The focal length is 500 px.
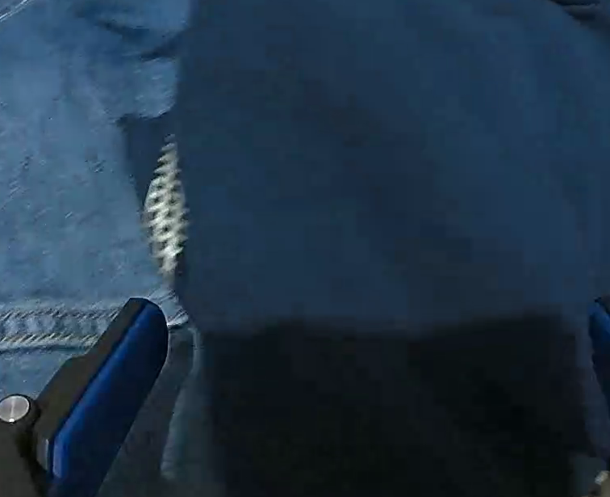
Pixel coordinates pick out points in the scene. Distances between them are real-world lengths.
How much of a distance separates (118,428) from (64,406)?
0.01 meters

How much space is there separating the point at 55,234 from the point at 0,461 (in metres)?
0.09

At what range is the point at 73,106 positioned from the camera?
0.15 m

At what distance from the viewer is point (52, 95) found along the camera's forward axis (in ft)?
0.50

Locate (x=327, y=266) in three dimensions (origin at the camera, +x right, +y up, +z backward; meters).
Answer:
(0.005, -0.004, -0.113)

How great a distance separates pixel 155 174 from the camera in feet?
0.47

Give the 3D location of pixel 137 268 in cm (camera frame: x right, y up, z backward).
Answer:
(-4.9, -0.7, -14.0)

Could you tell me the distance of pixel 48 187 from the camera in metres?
0.14

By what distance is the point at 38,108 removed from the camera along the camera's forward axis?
0.490 ft

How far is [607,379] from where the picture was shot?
8.3 centimetres

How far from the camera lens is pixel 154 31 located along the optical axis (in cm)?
16.9

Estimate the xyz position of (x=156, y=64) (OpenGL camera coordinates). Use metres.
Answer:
(-0.057, 0.065, -0.168)

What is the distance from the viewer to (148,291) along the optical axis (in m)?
0.14

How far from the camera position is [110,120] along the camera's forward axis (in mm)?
155

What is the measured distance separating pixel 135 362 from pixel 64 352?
0.140ft
